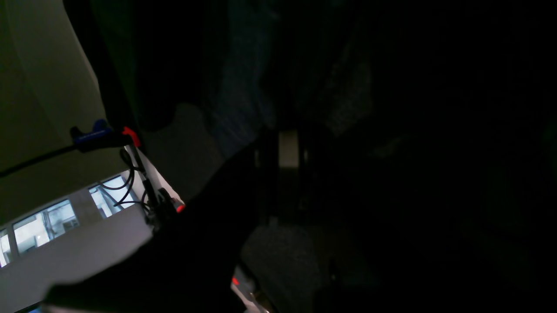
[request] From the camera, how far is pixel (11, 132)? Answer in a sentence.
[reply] The picture puts pixel (11, 132) at a depth of 43.3 centimetres.
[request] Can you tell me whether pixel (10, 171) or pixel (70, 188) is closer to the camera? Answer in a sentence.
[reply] Weighing pixel (10, 171) against pixel (70, 188) for camera distance, the nearer is pixel (10, 171).
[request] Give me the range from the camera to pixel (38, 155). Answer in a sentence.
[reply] From where the picture was taken, pixel (38, 155) is about 47.7 centimetres away.
